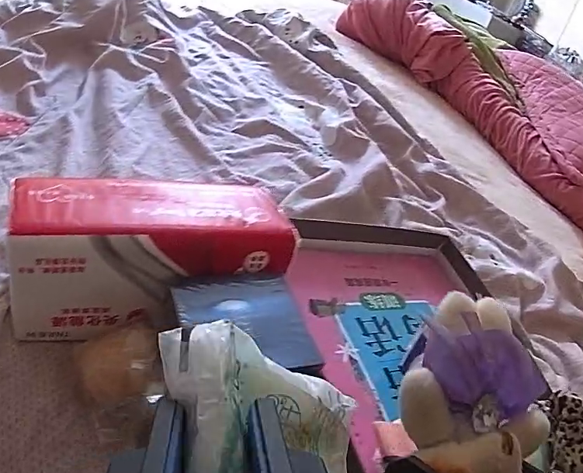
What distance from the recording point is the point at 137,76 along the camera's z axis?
1.835ft

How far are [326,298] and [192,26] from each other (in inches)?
25.79

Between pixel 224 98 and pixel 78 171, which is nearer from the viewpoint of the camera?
pixel 78 171

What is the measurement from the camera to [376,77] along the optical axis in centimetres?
102.2

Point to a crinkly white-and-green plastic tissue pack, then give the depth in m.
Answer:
(224,369), 0.111 m

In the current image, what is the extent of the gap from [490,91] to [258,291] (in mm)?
950

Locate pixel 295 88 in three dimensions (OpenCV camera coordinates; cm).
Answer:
(1.1, -23.8, 74.2)

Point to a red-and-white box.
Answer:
[138,246]

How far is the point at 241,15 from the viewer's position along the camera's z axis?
90.9cm

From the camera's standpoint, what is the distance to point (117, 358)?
0.237 metres

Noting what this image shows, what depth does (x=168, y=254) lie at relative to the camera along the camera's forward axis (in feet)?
0.868

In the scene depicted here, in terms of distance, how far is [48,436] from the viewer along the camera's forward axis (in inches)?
8.56

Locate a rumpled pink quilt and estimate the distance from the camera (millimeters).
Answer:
(573,137), 916 millimeters

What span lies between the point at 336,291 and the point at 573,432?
8.71 inches

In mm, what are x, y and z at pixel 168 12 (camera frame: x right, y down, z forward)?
(-206, -413, 778)

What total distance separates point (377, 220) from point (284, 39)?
1.604ft

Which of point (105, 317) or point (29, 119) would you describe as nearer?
point (105, 317)

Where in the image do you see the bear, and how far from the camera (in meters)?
(465, 369), 0.155 meters

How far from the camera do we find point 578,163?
2.802 ft

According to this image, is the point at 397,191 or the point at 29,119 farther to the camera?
the point at 397,191

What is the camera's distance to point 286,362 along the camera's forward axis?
0.245 metres
